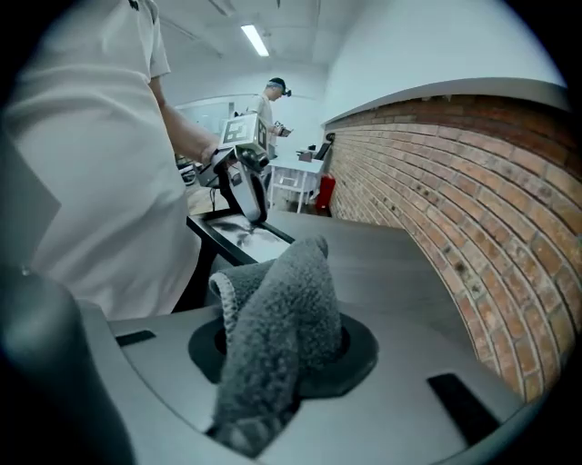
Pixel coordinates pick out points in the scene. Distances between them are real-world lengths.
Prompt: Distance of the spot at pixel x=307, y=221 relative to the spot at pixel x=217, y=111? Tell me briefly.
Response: Just about 457.2cm.

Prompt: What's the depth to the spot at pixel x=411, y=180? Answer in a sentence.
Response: I'd estimate 57.0cm.

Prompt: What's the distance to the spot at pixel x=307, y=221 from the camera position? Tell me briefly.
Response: Maybe 56.2cm.

